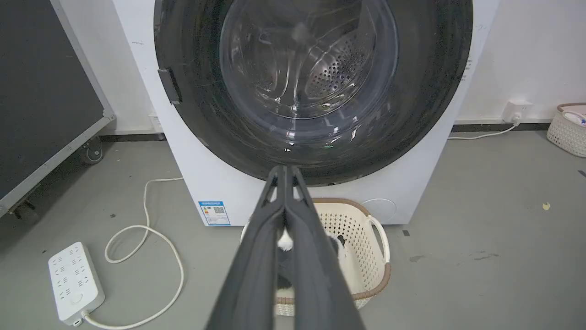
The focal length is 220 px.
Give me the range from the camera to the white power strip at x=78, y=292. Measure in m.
0.537 meters
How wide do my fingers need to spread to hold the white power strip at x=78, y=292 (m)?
0.113 meters
